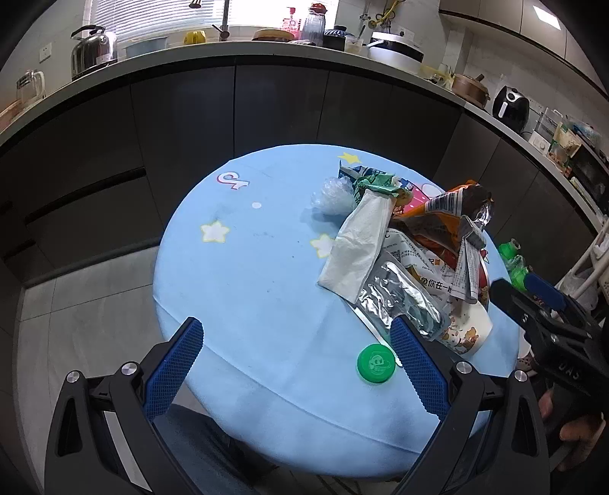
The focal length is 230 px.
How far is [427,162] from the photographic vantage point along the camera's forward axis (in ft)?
4.16

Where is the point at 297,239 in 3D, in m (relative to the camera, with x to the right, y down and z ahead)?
(-0.001, -0.020, 0.283)

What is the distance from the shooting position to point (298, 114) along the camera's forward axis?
29.75 inches

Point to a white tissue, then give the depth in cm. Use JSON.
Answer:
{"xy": [362, 244], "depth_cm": 22.8}

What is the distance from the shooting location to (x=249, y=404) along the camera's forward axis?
15.6 cm

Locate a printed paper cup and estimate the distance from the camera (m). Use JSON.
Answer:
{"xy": [468, 328], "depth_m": 0.181}

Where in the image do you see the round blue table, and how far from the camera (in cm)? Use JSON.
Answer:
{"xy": [244, 267], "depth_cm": 24.6}

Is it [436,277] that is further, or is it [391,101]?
[391,101]

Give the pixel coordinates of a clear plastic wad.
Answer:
(331,194)

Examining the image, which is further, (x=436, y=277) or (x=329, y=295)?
(x=329, y=295)

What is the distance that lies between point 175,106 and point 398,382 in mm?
843

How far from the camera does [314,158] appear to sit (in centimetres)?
42.7

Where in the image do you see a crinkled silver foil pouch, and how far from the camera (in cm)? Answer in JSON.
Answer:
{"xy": [396, 297], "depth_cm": 20.7}

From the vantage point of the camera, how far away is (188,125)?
619 millimetres

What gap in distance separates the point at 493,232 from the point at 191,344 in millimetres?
1622

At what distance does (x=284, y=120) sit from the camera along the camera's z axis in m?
0.76

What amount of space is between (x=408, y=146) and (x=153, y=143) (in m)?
1.22

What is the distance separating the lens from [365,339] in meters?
0.21

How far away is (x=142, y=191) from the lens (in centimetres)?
71.1

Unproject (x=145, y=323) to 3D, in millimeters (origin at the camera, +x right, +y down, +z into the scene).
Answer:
(-578, 253, 715)

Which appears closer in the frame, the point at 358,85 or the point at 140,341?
the point at 140,341

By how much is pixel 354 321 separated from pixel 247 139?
76.5cm

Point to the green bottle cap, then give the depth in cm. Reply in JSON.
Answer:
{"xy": [376, 363], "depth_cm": 18.5}
